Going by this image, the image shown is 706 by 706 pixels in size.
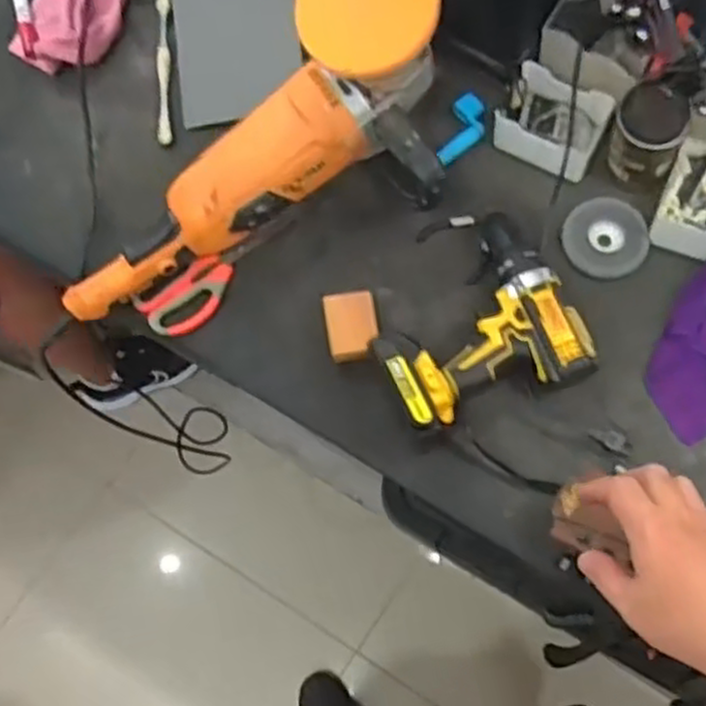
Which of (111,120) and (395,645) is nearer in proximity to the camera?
(111,120)

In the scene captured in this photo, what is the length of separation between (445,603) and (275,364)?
792mm

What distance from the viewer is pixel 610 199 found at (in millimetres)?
827

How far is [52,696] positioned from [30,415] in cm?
54.7

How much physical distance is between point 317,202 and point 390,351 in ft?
0.750

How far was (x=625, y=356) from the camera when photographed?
78.8 cm

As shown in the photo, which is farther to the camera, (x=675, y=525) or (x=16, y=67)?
(x=16, y=67)

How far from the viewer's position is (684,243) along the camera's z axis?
0.786m

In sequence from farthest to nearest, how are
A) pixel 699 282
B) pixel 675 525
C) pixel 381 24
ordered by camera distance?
1. pixel 699 282
2. pixel 381 24
3. pixel 675 525

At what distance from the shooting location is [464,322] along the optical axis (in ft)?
2.606

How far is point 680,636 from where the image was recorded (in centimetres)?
43.2

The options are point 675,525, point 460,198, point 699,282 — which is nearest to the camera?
point 675,525

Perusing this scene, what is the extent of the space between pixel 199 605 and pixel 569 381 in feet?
3.413

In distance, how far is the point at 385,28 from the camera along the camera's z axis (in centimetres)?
70.5

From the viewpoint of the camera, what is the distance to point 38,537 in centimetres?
153.2

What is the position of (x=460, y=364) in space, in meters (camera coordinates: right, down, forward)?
(0.110, 0.017, 0.742)

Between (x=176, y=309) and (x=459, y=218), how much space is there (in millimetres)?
316

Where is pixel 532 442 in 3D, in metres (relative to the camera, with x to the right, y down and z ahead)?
(0.185, 0.094, 0.744)

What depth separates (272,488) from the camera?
1.545 metres

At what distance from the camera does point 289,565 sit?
1.500 metres

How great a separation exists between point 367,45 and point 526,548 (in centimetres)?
47.8

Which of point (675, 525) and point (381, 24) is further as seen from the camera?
point (381, 24)

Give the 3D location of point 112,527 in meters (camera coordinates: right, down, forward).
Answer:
(-0.470, 0.362, 1.537)
